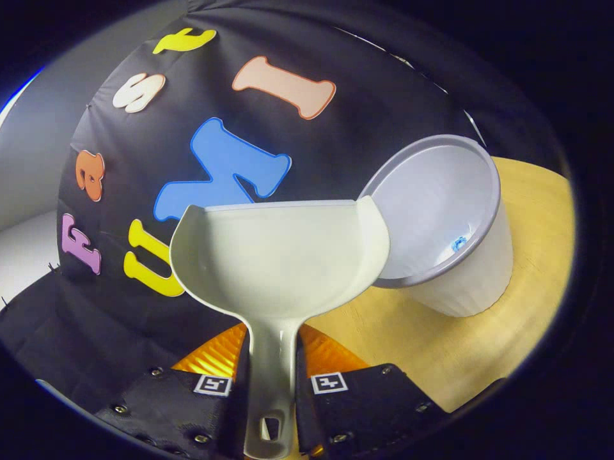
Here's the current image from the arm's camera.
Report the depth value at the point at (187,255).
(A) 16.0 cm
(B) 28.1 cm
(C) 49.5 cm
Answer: A
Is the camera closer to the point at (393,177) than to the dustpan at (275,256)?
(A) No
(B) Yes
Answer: A
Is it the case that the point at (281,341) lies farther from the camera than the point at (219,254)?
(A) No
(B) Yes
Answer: A
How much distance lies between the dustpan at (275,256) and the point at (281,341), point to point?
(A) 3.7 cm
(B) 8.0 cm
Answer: B
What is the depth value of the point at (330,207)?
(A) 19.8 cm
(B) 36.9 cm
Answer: A
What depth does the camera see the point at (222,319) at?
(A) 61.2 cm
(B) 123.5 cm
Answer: A
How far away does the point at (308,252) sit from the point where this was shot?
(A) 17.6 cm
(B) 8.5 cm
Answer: A
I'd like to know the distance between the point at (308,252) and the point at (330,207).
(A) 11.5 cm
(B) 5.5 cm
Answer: B
